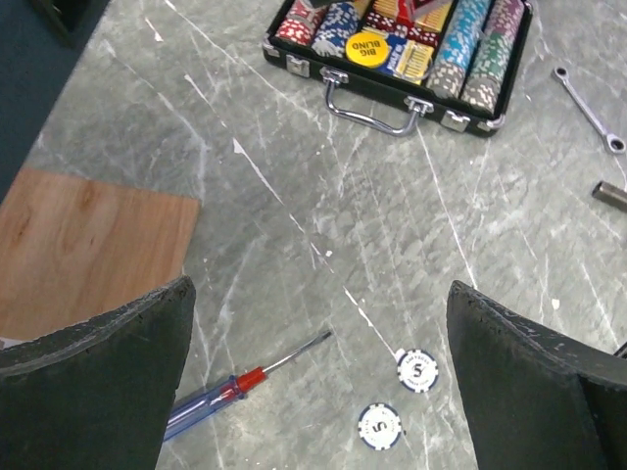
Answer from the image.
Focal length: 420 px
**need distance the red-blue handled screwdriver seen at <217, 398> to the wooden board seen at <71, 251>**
about 21.0 cm

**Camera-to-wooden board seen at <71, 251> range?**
about 43.4 cm

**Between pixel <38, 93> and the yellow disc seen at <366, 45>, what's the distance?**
about 40.9 cm

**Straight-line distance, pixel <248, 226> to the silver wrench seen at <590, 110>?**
about 44.9 cm

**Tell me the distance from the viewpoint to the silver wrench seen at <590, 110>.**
about 51.2 cm

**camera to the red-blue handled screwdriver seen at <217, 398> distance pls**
about 38.1 cm

